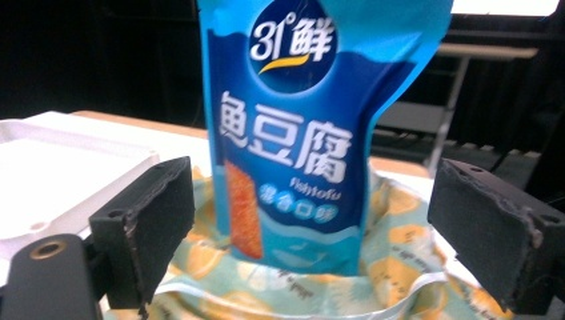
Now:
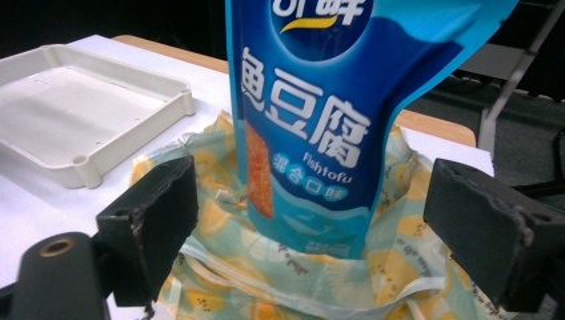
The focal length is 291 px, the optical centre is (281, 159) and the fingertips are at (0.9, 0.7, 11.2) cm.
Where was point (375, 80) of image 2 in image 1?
[349, 100]
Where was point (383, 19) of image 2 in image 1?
[347, 52]
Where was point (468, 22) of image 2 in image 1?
[415, 44]
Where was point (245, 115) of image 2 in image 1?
[226, 157]
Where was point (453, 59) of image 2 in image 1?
[409, 74]
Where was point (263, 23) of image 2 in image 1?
[242, 67]
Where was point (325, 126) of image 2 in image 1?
[309, 148]
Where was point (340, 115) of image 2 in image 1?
[322, 135]
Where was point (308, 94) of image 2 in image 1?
[289, 122]
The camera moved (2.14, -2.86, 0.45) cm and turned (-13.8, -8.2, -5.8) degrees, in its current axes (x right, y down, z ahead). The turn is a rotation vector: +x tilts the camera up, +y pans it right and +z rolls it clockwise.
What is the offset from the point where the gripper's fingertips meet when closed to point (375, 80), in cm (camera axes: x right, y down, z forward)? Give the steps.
In image 1: (349, 100)
Lens distortion: small
Corrected for the turn = (349, 100) rotated by (13.8, 8.2, 5.8) degrees = (413, 27)
Parallax in y = 27 - 80 = -53 px
Pixels from centre = 27 - 159 = -132 px
Depth = (focal length * move down - pixels from centre * move ahead) / parallax = (291 * (-2.86) - (-132) * 0.45) / (-53) = (-832.26 - (-59.4)) / (-53) = -772.86 / (-53) = 14.6 cm
Right of the camera = (x - centre x) * depth / focal length = (375 - 281) * 14.6 / 291 = 4.7 cm
Down from the camera = (y - centre y) * depth / focal length = (80 - 159) * 14.6 / 291 = -4.0 cm
From the fingertips = (right, down, depth) - fingertips = (4.7, -4.0, 14.6) - (0.9, 0.7, 11.2) = (3.8, -4.7, 3.4) cm
Between the fingers? no
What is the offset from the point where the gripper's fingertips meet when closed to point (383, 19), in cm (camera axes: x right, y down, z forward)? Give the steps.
In image 1: (347, 52)
Lens distortion: small
Corrected for the turn = (347, 52) rotated by (13.8, 8.2, 5.8) degrees = (422, -34)
Parallax in y = -34 - 19 = -53 px
Pixels from centre = -34 - 159 = -193 px
Depth = (focal length * move down - pixels from centre * move ahead) / parallax = (291 * (-2.86) - (-193) * 0.45) / (-53) = (-832.26 - (-86.85)) / (-53) = -745.41 / (-53) = 14.1 cm
Right of the camera = (x - centre x) * depth / focal length = (383 - 281) * 14.1 / 291 = 4.9 cm
Down from the camera = (y - centre y) * depth / focal length = (19 - 159) * 14.1 / 291 = -6.8 cm
From the fingertips = (right, down, depth) - fingertips = (4.9, -6.8, 14.1) - (0.9, 0.7, 11.2) = (4.0, -7.5, 2.9) cm
Between the fingers? no
